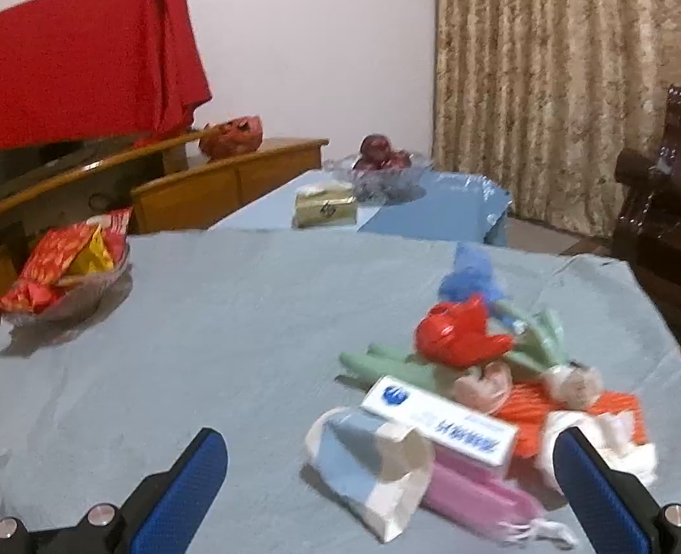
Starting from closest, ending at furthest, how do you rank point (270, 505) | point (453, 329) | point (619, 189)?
point (270, 505)
point (453, 329)
point (619, 189)

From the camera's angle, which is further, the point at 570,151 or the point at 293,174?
the point at 570,151

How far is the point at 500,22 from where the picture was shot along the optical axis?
1952 mm

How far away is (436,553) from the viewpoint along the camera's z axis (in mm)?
199

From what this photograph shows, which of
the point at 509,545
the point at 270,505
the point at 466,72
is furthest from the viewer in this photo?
the point at 466,72

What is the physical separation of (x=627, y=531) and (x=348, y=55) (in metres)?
2.38

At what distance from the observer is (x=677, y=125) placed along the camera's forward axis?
123.7cm

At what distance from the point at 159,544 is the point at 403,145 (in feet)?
8.75

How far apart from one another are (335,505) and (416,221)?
0.61 meters

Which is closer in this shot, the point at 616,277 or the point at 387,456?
the point at 387,456

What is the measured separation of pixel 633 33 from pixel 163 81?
2179 millimetres

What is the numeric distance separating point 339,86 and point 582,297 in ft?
6.53

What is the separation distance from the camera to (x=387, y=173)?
0.83 metres

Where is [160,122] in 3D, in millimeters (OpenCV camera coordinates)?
(-616, -530, 1181)

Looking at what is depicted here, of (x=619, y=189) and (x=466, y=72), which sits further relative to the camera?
(x=466, y=72)

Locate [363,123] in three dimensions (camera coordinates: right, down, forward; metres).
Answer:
(0.118, -0.922, 2.260)

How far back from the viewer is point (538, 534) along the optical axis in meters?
0.19

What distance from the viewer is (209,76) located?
159.5cm

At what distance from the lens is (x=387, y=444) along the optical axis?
21.1cm

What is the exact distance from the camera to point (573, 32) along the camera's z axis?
65.00 inches

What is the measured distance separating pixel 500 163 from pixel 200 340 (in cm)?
234.5

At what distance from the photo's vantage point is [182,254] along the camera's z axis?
73.5 centimetres

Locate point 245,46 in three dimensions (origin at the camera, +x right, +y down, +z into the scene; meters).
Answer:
(-0.484, -1.113, 1.650)
